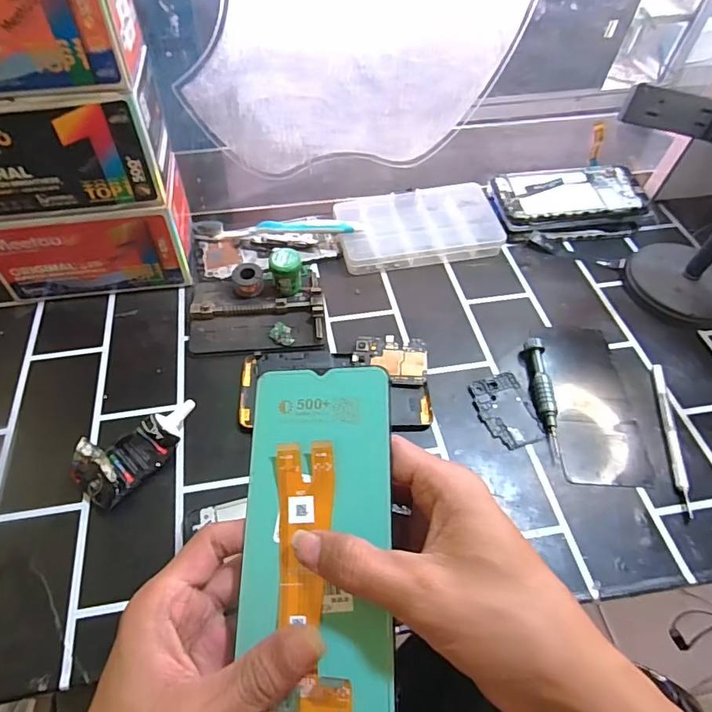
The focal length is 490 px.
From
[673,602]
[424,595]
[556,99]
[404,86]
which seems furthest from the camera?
[673,602]

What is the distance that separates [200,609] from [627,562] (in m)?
0.298

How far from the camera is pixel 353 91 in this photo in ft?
1.554

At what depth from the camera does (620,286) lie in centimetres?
51.8

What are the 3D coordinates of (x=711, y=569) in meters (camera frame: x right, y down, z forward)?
(0.250, 0.152, 0.367)

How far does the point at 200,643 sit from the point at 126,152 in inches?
13.82

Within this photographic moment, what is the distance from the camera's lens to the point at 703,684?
1.032 metres

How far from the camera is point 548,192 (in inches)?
21.95

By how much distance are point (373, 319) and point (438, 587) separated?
1.046ft

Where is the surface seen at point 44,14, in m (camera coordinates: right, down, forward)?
(-0.203, -0.222, 0.299)

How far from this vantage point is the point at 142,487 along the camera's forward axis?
1.197 ft

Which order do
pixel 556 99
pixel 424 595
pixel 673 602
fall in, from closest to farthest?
pixel 424 595 < pixel 556 99 < pixel 673 602

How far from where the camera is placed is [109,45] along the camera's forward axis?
0.320 metres

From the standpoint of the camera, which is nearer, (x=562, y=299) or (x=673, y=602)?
(x=562, y=299)

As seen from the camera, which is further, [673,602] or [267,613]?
[673,602]

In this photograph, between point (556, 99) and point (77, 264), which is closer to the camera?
point (77, 264)

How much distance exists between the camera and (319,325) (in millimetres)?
451

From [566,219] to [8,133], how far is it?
523 mm

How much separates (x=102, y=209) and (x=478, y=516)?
1.277ft

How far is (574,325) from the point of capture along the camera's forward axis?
19.34 inches

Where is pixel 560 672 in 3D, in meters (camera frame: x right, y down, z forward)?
(0.069, 0.109, 0.174)

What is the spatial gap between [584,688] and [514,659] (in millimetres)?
25

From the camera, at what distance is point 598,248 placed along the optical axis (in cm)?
55.5
